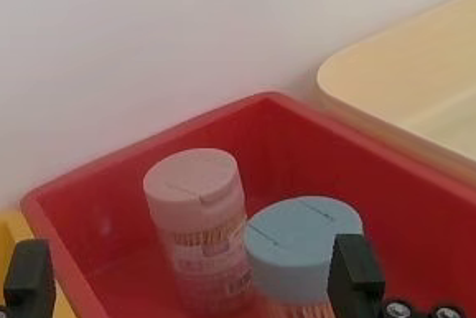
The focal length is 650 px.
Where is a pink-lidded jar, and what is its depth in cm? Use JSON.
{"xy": [195, 191], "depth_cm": 34.2}
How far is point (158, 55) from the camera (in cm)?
40.4
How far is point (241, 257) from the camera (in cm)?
36.8
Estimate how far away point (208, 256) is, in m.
0.358
